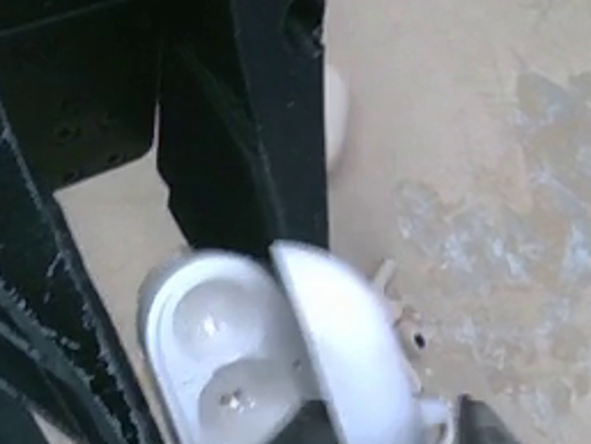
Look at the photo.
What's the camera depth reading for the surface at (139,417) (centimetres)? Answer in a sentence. The picture puts the surface at (139,417) at a depth of 14.5 centimeters.
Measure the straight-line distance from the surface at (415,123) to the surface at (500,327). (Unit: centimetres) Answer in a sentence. The segment joining the surface at (415,123) and the surface at (500,327) has a length of 10.2 centimeters.
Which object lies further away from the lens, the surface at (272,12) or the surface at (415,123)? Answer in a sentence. Of the surface at (272,12) and the surface at (415,123), the one with the larger depth is the surface at (415,123).
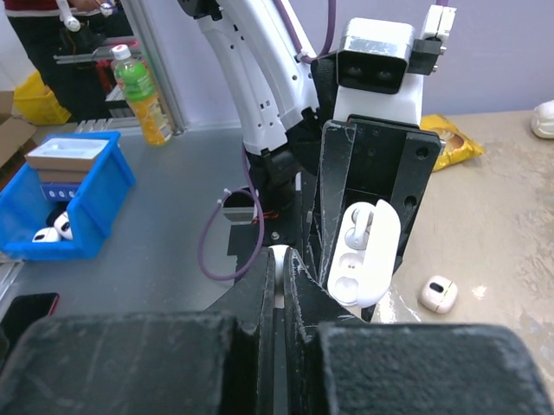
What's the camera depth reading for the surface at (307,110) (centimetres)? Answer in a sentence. The picture puts the surface at (307,110) at a depth of 36.1 centimeters.
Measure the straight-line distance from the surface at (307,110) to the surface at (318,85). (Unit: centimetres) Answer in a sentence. The segment joining the surface at (307,110) and the surface at (318,85) has a length of 5.2 centimeters.
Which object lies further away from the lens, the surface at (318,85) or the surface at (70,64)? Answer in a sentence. Of the surface at (318,85) and the surface at (70,64), the one with the larger depth is the surface at (70,64).
